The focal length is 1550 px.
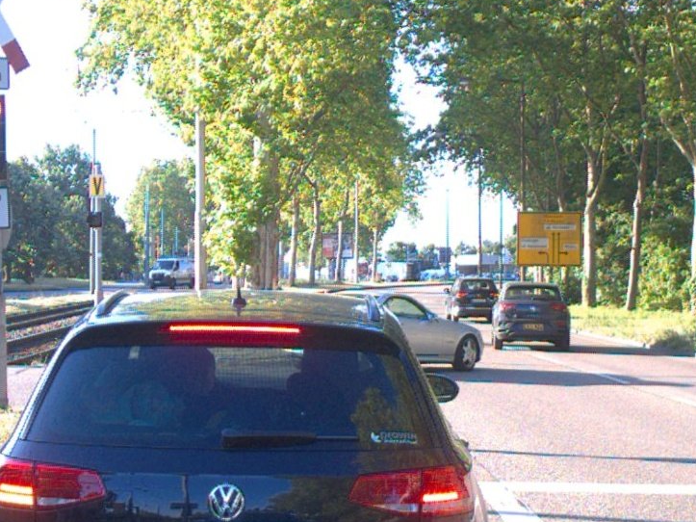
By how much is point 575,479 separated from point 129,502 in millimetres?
7835

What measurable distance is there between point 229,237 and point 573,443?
26.6m

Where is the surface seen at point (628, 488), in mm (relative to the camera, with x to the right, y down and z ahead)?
(2069, 1608, 11541)

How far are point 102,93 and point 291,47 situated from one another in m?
30.3

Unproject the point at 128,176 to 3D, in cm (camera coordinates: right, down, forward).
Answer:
(-395, -144, 2785)

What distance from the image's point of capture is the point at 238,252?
4055 cm

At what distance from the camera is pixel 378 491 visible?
15.5 feet

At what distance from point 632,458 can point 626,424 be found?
339 centimetres

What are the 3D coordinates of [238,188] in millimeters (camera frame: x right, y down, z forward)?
(-2926, -1840, 41310)

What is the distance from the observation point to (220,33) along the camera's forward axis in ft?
121

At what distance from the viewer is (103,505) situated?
475 cm

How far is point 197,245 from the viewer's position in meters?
42.6

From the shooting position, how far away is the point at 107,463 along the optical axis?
193 inches

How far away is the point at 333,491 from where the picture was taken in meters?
4.68

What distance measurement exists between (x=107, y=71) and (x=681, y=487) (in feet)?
186

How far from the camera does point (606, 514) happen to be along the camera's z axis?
34.0ft

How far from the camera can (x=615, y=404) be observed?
1970 cm
